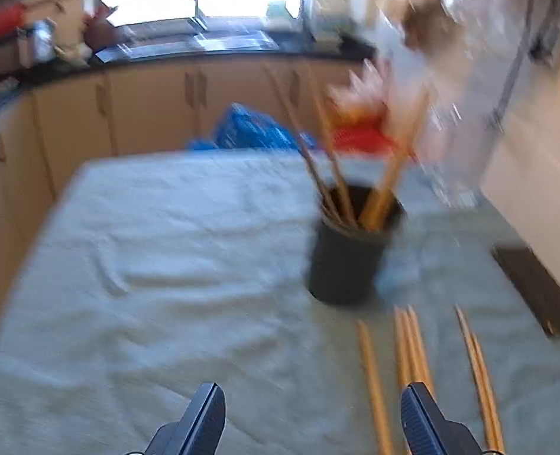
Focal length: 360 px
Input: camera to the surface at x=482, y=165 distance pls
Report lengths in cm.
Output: 51.7 cm
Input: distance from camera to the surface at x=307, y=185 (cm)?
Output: 54.3 cm
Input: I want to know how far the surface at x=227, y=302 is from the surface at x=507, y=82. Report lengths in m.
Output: 0.736 m
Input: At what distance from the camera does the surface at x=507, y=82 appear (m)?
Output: 0.642 m
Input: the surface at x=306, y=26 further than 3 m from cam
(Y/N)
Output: N
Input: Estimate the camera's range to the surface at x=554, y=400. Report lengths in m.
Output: 0.254 m
